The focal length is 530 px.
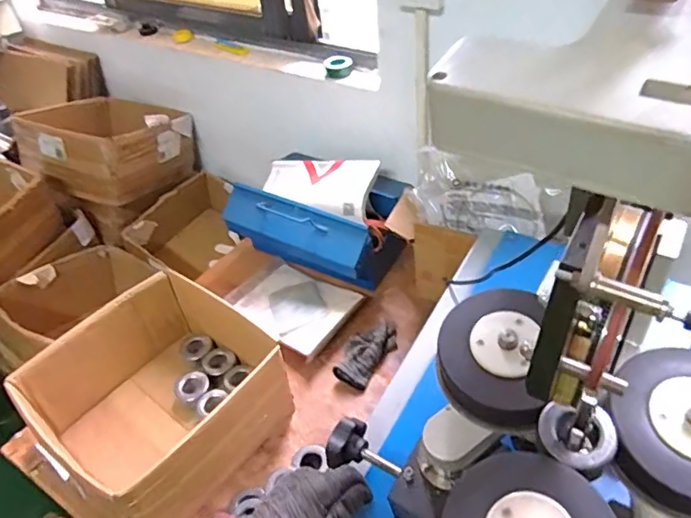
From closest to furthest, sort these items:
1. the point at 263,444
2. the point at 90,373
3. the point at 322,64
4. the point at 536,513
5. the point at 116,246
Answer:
the point at 536,513, the point at 263,444, the point at 90,373, the point at 322,64, the point at 116,246

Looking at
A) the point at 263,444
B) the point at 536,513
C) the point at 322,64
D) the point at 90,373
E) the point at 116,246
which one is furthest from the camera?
the point at 116,246

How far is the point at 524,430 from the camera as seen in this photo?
1.589 ft

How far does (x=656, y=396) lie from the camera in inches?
17.45

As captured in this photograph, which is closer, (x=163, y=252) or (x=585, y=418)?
(x=585, y=418)

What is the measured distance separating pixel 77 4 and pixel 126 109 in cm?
44.0

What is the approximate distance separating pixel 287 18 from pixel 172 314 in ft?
2.531

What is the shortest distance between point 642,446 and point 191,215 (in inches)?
54.26

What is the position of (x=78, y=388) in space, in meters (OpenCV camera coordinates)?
(-0.493, 0.238, 1.010)

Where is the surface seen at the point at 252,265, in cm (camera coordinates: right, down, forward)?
(-21.7, 1.5, 124.6)

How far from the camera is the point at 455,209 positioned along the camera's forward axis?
3.244 feet

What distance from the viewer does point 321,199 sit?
1.152 metres

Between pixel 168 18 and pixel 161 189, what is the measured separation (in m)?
0.467

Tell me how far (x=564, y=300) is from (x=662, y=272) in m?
0.295

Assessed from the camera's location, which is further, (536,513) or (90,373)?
(90,373)

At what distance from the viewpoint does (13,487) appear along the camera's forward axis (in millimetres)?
1676

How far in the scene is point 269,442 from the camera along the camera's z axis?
0.935 metres

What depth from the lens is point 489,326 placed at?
1.694 ft

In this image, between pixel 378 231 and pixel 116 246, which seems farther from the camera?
pixel 116 246

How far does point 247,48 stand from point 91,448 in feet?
3.073

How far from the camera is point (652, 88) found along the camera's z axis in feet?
0.597

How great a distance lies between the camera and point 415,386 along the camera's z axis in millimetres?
730

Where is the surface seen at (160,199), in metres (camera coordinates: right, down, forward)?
(-0.502, -0.163, 1.449)
